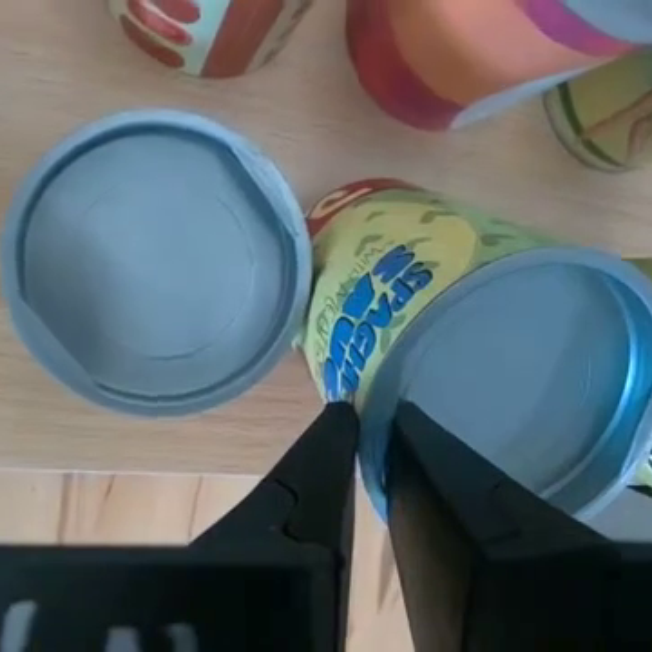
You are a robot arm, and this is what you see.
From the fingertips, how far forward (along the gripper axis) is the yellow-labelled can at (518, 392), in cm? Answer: Still 1.4 cm.
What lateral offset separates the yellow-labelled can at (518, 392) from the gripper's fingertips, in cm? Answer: I'd say 3.4 cm to the right.
